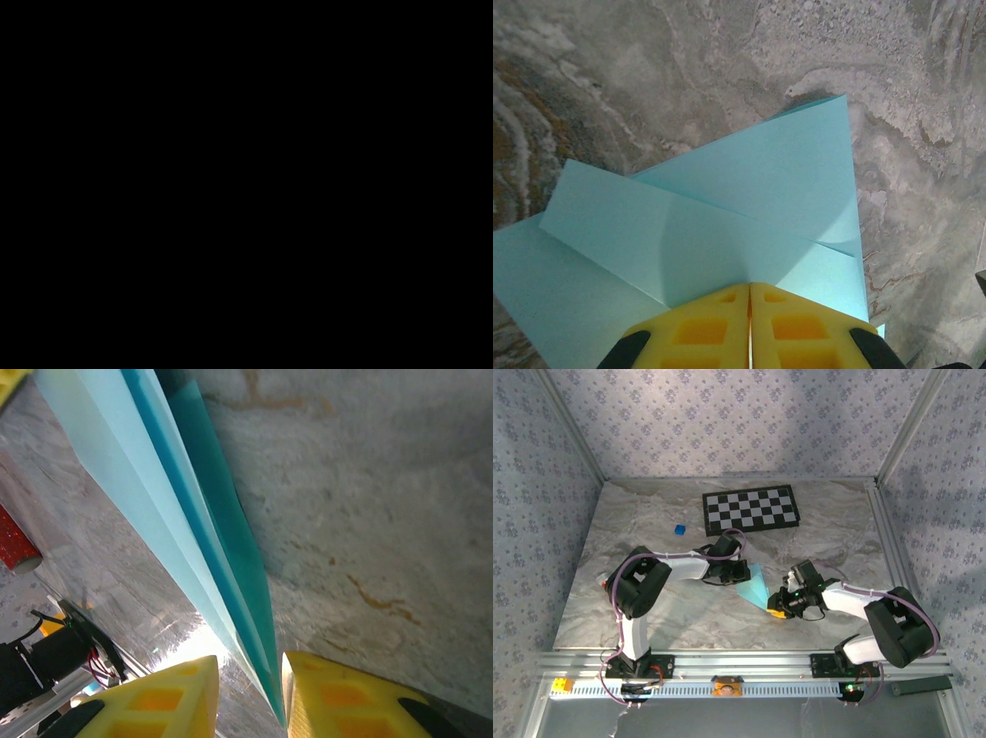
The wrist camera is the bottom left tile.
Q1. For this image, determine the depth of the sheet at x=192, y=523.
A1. 8.4 cm

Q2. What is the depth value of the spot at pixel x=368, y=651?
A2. 7.2 cm

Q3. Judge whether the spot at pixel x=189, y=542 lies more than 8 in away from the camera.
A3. No

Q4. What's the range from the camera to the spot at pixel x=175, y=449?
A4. 7.8 cm

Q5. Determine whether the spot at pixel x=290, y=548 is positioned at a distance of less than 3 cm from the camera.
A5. No

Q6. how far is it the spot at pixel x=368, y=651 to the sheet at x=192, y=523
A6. 5.6 cm

